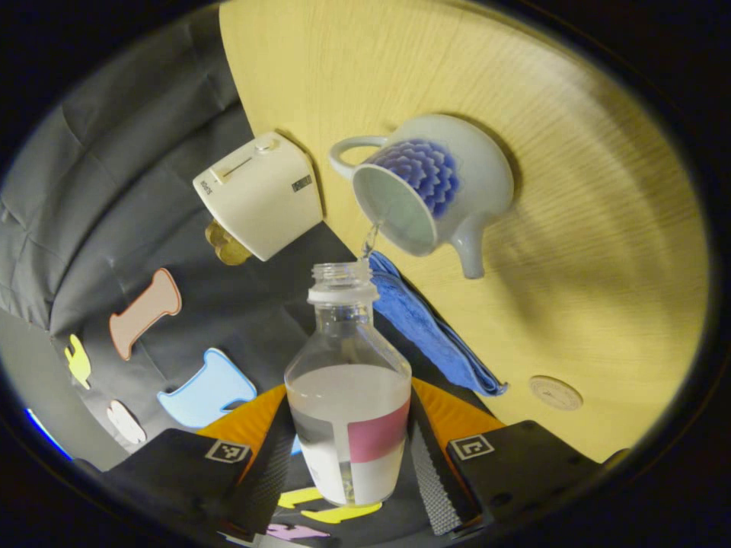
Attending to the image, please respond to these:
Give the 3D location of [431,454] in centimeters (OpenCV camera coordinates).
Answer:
(2.7, 7.5, 6.5)

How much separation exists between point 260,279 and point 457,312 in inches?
15.34

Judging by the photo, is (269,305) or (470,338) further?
(269,305)

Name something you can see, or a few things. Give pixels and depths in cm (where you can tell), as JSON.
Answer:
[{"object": "teapot", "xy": [433, 187]}, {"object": "table", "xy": [586, 228]}, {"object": "toaster", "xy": [260, 194], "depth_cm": 27.4}, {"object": "water bottle", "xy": [349, 395]}]

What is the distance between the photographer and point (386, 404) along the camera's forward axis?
94 millimetres

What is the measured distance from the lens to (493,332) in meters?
0.255

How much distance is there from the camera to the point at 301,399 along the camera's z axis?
9.3 cm

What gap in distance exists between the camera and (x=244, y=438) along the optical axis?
0.068 metres

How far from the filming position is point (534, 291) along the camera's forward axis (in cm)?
15.9

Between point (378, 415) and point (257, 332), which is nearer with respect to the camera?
point (378, 415)

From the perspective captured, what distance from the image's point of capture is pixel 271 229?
353 millimetres

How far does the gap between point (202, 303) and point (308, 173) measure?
396 mm

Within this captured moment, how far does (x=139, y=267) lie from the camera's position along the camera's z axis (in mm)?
445

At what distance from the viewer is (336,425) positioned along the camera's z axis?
0.288ft

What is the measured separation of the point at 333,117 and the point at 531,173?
17.6 centimetres

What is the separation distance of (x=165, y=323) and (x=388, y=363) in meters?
0.590

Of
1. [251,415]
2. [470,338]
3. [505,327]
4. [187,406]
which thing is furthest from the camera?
[187,406]

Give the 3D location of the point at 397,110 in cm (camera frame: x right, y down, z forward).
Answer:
(2.4, -12.4, 12.7)
